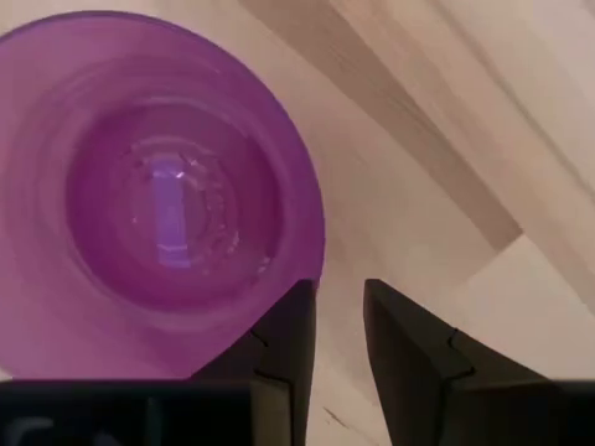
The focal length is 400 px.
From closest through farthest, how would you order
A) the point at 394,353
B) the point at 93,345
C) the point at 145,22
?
1. the point at 394,353
2. the point at 145,22
3. the point at 93,345

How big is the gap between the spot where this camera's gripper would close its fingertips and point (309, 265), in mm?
56

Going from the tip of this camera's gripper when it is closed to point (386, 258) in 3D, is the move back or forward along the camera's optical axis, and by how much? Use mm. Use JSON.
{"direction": "forward", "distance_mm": 53}

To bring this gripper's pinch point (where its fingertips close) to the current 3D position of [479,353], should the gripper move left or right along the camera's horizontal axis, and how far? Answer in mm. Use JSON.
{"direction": "right", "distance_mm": 17}

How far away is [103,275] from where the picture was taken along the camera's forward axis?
0.553 feet

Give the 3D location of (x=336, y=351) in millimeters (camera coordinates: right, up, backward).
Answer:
(17, -54, -169)

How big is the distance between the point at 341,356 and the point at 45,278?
12.9cm

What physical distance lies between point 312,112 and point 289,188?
1.22 inches

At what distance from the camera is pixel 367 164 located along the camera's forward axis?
0.515ft

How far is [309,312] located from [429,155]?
0.318ft

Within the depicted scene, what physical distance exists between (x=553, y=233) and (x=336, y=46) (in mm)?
113

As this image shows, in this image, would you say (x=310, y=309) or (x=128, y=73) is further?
(x=128, y=73)

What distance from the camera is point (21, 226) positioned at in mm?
166

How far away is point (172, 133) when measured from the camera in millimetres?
156

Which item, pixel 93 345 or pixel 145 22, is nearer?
pixel 145 22

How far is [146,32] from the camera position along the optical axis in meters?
0.149

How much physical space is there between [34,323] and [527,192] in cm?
21.2

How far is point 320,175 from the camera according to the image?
158 millimetres

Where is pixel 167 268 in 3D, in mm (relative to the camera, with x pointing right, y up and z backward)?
(-53, -18, -165)

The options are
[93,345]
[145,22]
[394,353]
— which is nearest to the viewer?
[394,353]

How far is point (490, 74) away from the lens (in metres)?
0.150

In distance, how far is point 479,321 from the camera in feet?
0.541

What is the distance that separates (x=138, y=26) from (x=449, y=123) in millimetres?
122

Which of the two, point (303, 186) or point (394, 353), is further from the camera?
point (303, 186)

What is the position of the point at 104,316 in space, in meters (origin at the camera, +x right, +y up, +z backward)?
(-0.082, -0.040, -0.171)

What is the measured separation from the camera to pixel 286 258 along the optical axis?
0.164 meters

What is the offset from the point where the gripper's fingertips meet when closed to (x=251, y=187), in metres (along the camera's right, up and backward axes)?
(-0.031, 0.033, -0.049)
